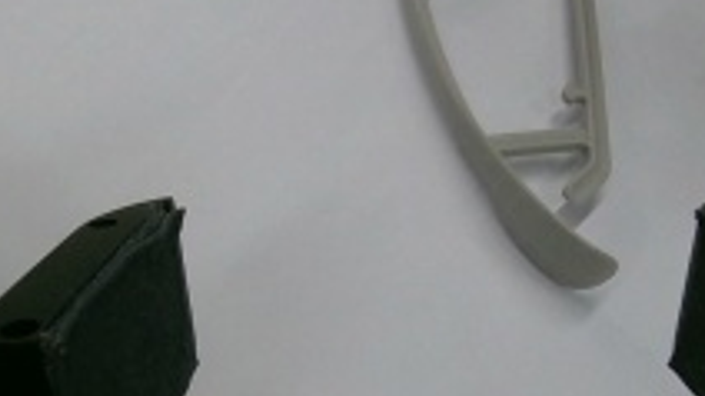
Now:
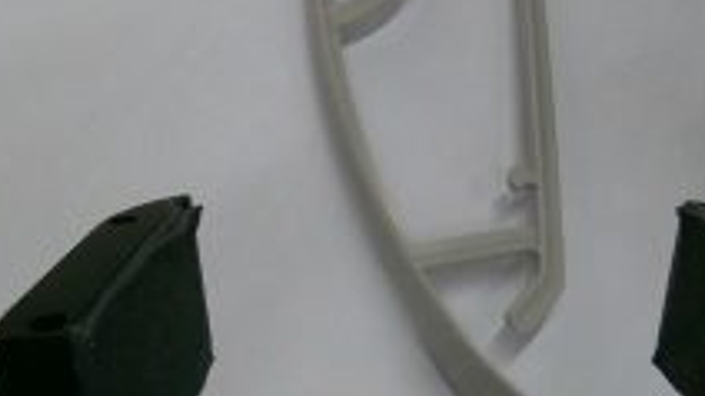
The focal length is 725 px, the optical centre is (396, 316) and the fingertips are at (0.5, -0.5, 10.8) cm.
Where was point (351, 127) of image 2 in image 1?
[436, 51]
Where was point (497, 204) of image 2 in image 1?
[554, 117]
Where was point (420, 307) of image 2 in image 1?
[495, 182]
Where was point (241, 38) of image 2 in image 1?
out of view
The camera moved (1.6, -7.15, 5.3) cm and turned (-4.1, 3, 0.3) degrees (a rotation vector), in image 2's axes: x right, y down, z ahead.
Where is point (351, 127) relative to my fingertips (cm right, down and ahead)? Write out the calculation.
Match in image 1: (436, 51)
Lens distortion: small
Corrected for the turn = (436, 51) rotated by (4.1, -3, -0.3) degrees = (397, -9)
Shift in y = -9 - 127 = -136 px
Pixels from centre = -9 - 316 = -325 px
Depth = (focal length * move down - pixels from centre * move ahead) / shift = (725 * (-7.15) - (-325) * 5.3) / (-136) = (-5183.75 - (-1722.5)) / (-136) = -3461.25 / (-136) = 25.5 cm
Right of the camera = (x - centre x) * depth / focal length = (351 - 396) * 25.5 / 725 = -1.6 cm
Down from the camera = (y - centre y) * depth / focal length = (127 - 316) * 25.5 / 725 = -6.6 cm
Offset = (right, down, depth) - fingertips = (-1.6, -6.6, 25.5) - (0.5, -0.5, 10.8) = (-2.1, -6.1, 14.7) cm
If I closed now, would that point be between the fingertips? no
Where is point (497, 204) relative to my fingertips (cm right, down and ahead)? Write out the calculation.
Match in image 1: (554, 117)
Lens distortion: small
Corrected for the turn = (554, 117) rotated by (4.1, -3, -0.3) degrees = (517, 62)
Shift in y = 62 - 204 = -142 px
Pixels from centre = 62 - 316 = -254 px
Depth = (focal length * move down - pixels from centre * move ahead) / shift = (725 * (-7.15) - (-254) * 5.3) / (-142) = (-5183.75 - (-1346.2)) / (-142) = -3837.55 / (-142) = 27.0 cm
Right of the camera = (x - centre x) * depth / focal length = (497 - 396) * 27.0 / 725 = 3.8 cm
Down from the camera = (y - centre y) * depth / focal length = (204 - 316) * 27.0 / 725 = -4.2 cm
Offset = (right, down, depth) - fingertips = (3.8, -4.2, 27.0) - (0.5, -0.5, 10.8) = (3.3, -3.7, 16.2) cm
If I closed now, would that point be between the fingertips? no
